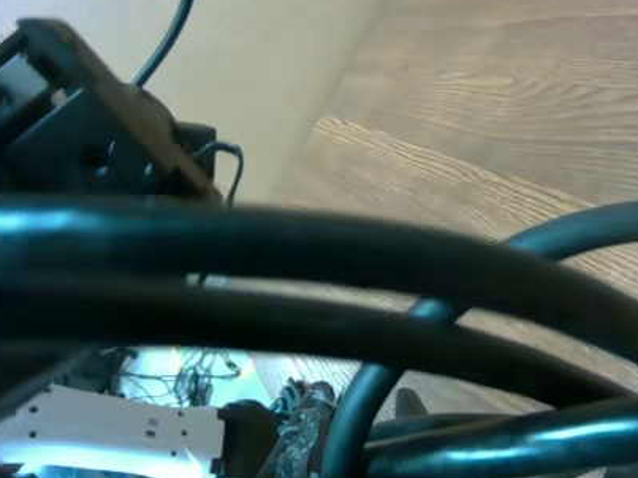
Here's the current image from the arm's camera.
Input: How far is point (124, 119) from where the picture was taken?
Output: 12.8 centimetres
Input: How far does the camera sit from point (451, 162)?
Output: 65.8 centimetres
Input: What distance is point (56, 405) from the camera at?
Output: 43.8 centimetres
